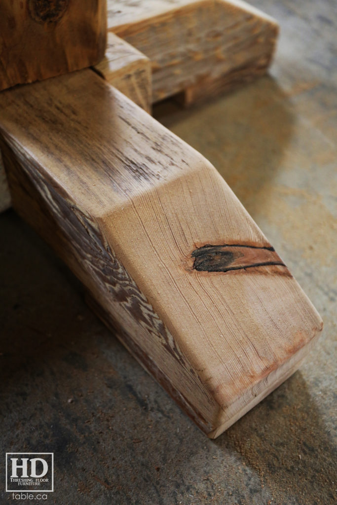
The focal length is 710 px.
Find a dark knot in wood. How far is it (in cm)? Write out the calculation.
Pixel: (233, 257)
Edges: (192, 257), (279, 256)
Apparent size = √((279 − 192)² + (257 − 256)²) = 87 px
Physical size ≈ 7.0 cm
Distance from the camera = focal length × physical size ÷ apparent size = 710 × 7.0 ÷ 87 = 57.1 cm
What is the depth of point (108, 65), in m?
0.68
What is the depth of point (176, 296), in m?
0.54
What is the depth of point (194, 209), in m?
0.57
